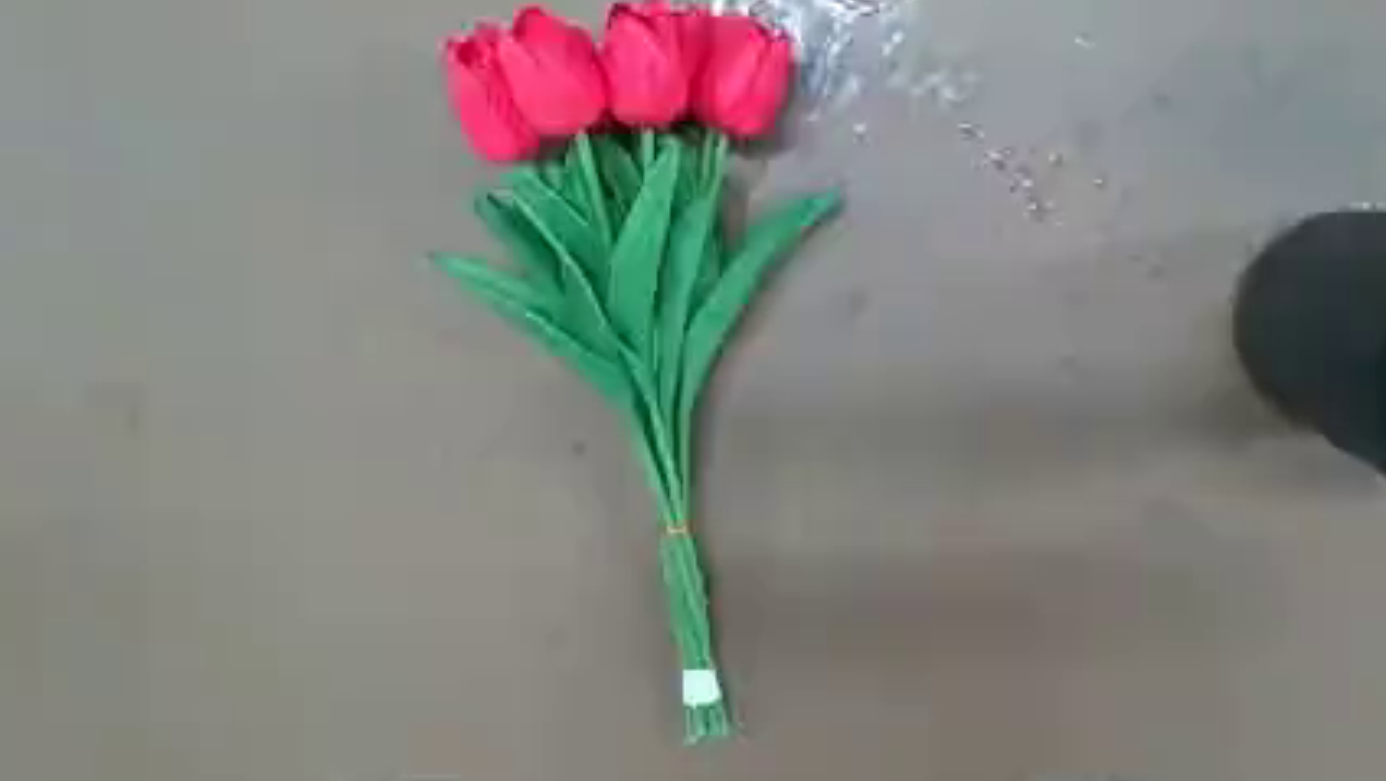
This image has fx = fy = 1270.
Please work out how wide the red tulip located at 743,83 is. Tell me briefly.
Answer:
Around 0.037 metres, I'd say.
